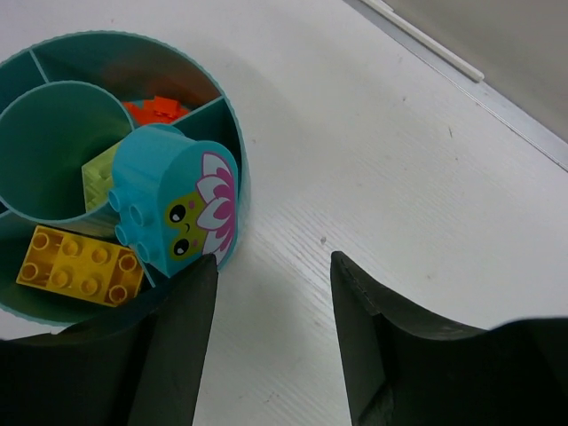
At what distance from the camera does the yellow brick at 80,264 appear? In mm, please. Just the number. 183
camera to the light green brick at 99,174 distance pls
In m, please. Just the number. 0.184
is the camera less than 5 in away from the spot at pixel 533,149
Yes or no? No.
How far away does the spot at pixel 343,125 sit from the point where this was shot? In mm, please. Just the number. 280
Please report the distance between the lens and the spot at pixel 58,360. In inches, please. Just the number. 1.9
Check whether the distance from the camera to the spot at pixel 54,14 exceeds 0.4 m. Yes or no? No.
